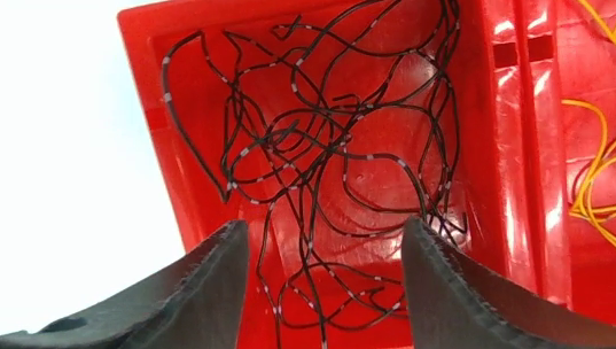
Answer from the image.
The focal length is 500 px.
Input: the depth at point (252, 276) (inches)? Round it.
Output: ~9 in
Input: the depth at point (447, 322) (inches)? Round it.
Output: ~3 in
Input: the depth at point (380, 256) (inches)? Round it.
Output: ~10 in
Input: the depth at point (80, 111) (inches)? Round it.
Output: ~10 in
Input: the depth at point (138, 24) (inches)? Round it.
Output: ~6 in
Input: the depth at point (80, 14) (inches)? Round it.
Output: ~9 in
